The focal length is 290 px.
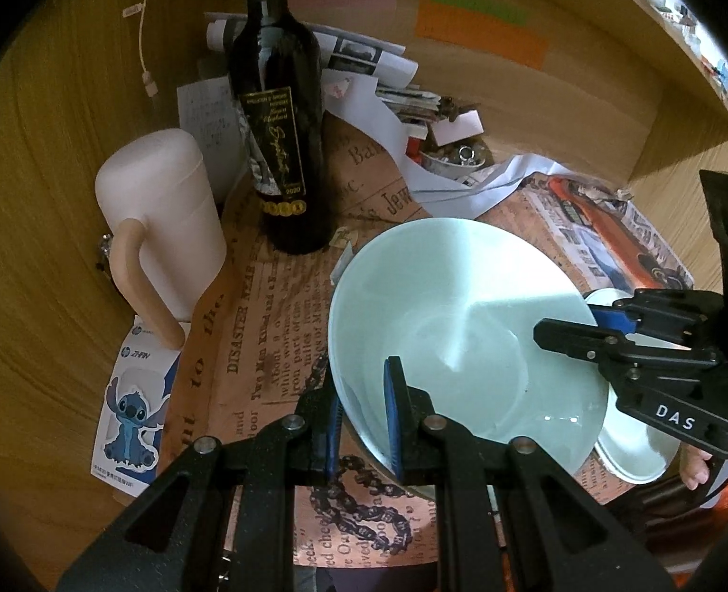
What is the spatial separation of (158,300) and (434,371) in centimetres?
16.8

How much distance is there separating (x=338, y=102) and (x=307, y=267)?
0.160 m

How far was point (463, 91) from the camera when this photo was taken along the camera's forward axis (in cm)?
34.0

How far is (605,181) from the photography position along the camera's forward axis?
1.390ft

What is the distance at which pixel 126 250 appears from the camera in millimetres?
115

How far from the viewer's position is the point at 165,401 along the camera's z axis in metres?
0.154

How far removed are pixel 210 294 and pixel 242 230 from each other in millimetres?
83

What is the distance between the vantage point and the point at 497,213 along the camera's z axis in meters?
0.340

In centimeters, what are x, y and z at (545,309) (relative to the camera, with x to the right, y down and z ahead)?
(10.8, 0.8, 15.1)

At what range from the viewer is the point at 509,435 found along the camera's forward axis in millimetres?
129

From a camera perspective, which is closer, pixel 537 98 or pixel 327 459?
pixel 327 459

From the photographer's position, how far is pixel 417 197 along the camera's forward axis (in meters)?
0.325

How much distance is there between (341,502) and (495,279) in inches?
6.50

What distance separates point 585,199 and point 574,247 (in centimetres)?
22.0

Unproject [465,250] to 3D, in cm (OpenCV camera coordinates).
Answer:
(5.9, -2.6, 16.1)

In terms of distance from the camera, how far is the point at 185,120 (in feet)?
0.632

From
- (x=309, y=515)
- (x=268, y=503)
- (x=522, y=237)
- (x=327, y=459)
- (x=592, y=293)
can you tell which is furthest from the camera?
(x=522, y=237)

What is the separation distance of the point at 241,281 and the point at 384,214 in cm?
15.5

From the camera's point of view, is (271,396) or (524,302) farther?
(271,396)

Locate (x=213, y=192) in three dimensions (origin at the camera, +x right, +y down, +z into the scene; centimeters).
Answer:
(-15.8, -10.8, 26.4)

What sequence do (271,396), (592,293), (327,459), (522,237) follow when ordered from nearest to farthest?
(327,459) → (271,396) → (592,293) → (522,237)

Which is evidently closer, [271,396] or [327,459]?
[327,459]

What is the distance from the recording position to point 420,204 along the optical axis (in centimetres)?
31.9
